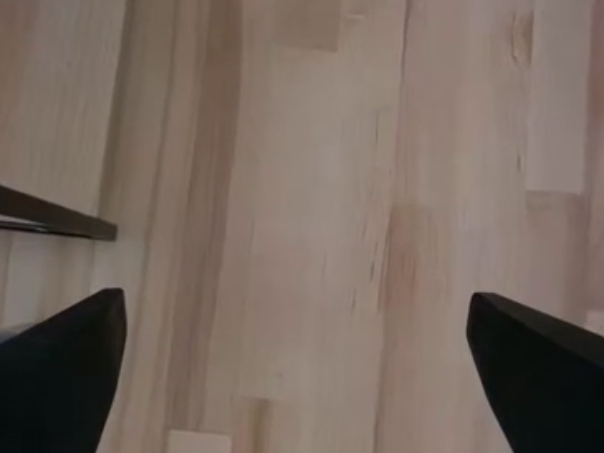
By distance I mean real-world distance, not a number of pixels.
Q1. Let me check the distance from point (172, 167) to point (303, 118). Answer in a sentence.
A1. The actual distance between point (172, 167) and point (303, 118) is close to 3.8 in.

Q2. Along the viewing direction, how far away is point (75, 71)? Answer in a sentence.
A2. Seen from the camera, point (75, 71) lies at a depth of 12.6 in.

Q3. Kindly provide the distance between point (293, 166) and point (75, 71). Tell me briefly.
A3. Straight-line distance, point (293, 166) to point (75, 71): 6.0 in.

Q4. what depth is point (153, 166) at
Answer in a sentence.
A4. Point (153, 166) is at a depth of 14.2 in.

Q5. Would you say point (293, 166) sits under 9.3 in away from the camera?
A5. No

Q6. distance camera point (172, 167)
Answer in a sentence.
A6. Point (172, 167) has a depth from the camera of 14.3 in.

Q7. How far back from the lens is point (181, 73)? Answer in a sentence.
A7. The estimated depth of point (181, 73) from the camera is 14.6 in.

